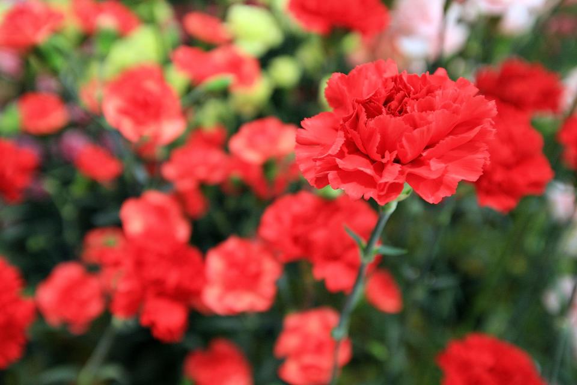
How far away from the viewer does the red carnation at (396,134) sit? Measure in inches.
8.1 in.
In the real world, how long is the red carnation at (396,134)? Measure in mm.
68 mm.
